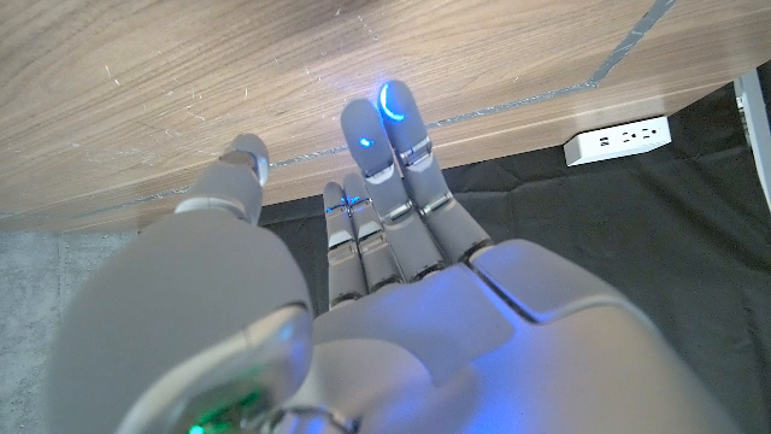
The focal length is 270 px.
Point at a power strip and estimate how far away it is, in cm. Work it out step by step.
Pixel: (635, 138)
Edge pixels: (614, 127), (619, 155)
Size in the image = sqrt((619 - 614)^2 + (155 - 127)^2) = 28 px
True size: about 4.9 cm
Distance from the camera = focal length * true size / size in the image = 270 * 4.9 / 28 = 47.2 cm
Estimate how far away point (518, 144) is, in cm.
51.9
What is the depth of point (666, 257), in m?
0.497
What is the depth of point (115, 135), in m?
0.299
